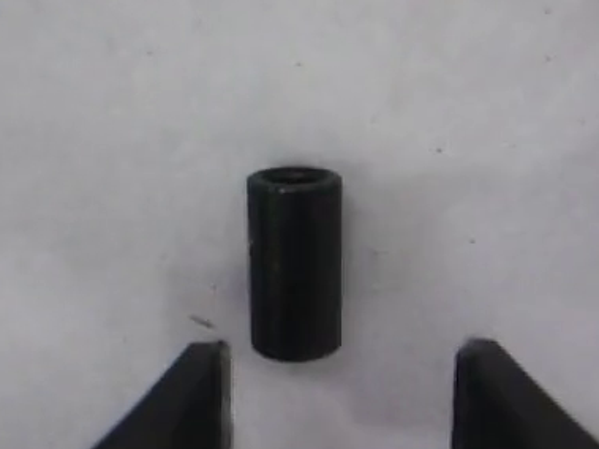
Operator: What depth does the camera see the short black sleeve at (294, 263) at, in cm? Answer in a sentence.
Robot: The distance from the camera to the short black sleeve at (294, 263) is 14.5 cm.
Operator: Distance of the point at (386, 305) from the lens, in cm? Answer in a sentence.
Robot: The distance from the camera to the point at (386, 305) is 16.5 cm.
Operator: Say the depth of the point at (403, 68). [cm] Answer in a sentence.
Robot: The estimated depth of the point at (403, 68) from the camera is 14.9 cm.
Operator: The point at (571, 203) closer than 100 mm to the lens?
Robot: No
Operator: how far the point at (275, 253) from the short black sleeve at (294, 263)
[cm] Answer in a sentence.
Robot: The real-world distance between the point at (275, 253) and the short black sleeve at (294, 263) is approximately 0.4 cm.
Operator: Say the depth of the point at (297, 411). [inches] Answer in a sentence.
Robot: From the lens, the point at (297, 411) is about 6.8 in away.
